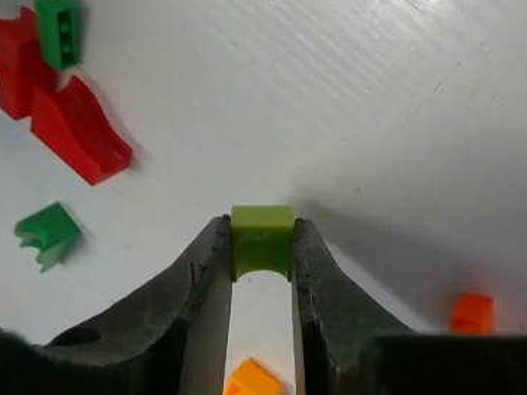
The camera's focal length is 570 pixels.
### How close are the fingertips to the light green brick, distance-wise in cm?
Roughly 0.7 centimeters.

